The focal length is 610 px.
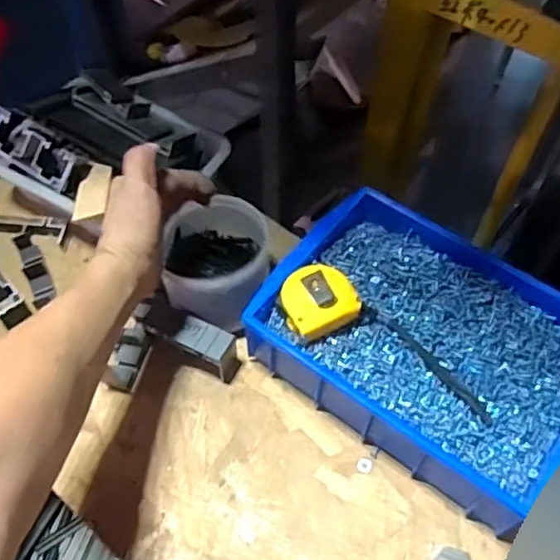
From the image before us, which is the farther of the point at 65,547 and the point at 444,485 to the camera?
the point at 65,547

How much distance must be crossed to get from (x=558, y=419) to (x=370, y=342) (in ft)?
0.559

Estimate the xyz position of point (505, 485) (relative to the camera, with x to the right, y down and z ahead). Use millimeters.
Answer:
(183, 169, 502)

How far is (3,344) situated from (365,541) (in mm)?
351

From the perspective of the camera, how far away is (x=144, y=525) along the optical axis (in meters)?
0.535

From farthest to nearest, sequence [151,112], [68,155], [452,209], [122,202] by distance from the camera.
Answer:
[452,209] > [151,112] > [68,155] > [122,202]

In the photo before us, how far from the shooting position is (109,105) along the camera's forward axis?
2.342ft

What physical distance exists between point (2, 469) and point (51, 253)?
431 millimetres

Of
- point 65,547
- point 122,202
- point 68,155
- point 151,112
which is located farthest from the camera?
point 65,547

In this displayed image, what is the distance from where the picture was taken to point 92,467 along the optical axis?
0.568m

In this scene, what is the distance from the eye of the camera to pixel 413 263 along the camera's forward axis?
0.618 meters

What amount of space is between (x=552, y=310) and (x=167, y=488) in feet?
1.308

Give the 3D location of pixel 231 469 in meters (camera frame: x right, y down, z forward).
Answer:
(-0.046, 0.179, 0.566)

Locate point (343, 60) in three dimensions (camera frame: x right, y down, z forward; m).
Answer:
(0.096, -0.337, 0.971)

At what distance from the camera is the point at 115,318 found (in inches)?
18.21

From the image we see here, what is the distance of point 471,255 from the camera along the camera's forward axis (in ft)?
2.051

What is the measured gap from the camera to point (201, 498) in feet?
1.807

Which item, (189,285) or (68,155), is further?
(68,155)

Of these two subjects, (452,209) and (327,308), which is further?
(452,209)

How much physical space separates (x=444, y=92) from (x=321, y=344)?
1.375 ft

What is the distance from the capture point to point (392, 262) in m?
0.616

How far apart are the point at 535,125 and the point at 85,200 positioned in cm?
47.6

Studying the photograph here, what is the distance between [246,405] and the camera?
0.599 metres
